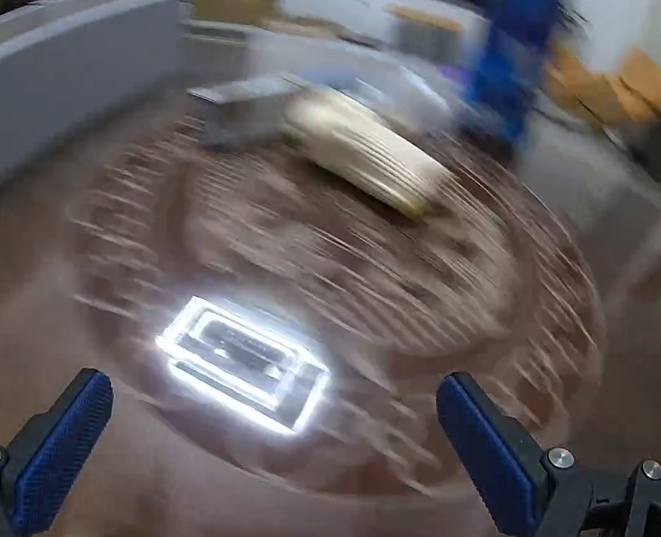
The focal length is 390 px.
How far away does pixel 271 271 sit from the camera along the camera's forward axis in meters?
0.204

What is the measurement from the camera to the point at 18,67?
205 mm

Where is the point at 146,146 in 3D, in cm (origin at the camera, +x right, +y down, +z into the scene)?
(-14.5, -9.9, 27.6)

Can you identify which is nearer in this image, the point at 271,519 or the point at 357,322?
the point at 271,519

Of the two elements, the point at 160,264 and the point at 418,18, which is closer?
the point at 160,264

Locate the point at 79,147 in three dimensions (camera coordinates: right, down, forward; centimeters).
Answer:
(-21.1, -10.5, 27.0)

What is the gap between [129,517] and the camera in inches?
4.39

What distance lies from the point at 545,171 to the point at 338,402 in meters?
0.306

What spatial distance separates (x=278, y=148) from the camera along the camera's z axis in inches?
11.30

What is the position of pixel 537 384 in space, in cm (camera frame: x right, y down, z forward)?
(10.9, 5.9, 17.5)

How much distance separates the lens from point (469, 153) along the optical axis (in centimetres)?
32.2

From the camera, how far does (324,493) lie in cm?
13.2

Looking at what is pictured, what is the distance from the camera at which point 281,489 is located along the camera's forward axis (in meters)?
0.131

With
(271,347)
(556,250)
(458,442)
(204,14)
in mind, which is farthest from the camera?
(204,14)

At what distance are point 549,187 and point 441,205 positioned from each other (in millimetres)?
135

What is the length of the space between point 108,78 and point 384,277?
1.038 ft

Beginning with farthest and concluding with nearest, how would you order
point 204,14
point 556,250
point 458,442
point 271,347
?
point 204,14 > point 556,250 > point 271,347 > point 458,442

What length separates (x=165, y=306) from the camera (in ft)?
0.590

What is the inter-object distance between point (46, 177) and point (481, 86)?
0.394m

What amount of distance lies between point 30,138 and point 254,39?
383 mm

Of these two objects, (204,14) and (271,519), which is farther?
(204,14)

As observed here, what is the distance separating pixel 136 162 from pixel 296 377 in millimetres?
206

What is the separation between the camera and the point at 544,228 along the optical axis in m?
0.265
